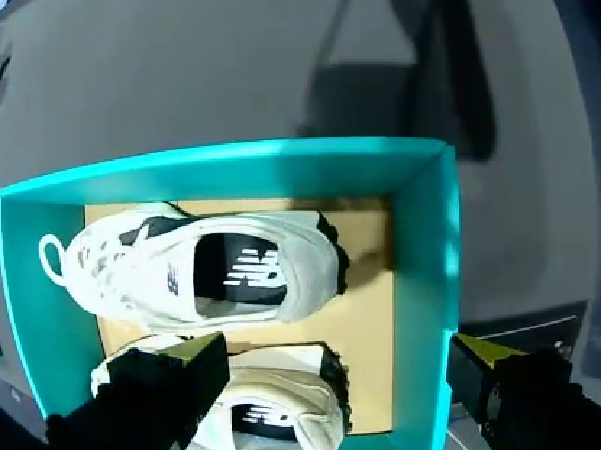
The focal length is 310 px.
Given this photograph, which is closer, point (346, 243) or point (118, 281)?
point (118, 281)

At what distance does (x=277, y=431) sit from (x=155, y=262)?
186 millimetres

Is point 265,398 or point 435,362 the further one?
point 265,398

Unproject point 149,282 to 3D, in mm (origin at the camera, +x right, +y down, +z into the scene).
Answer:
(-109, 40, 198)

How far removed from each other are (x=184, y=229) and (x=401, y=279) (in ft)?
0.579

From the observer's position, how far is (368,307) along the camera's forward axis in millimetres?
280

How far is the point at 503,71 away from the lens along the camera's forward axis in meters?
0.263

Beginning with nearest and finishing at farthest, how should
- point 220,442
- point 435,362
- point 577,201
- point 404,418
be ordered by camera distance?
point 435,362, point 220,442, point 404,418, point 577,201

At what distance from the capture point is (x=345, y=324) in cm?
28.3

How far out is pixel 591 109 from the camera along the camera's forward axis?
249mm

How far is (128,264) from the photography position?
0.678 ft

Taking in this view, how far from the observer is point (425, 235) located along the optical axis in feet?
0.592

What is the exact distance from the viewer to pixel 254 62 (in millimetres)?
292

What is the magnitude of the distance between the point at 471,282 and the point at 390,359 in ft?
0.380

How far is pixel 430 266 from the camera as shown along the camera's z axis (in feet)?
0.552

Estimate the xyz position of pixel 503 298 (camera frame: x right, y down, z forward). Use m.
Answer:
(0.217, 0.082, 0.273)

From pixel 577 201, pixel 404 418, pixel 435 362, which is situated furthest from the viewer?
pixel 577 201

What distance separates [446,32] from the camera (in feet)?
0.884

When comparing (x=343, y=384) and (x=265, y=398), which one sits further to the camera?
(x=343, y=384)

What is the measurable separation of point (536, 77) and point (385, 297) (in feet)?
1.060

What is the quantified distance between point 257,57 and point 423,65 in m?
0.177

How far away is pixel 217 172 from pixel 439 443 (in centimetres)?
22.3

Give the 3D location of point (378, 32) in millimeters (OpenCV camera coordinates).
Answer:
(76, -210, 278)
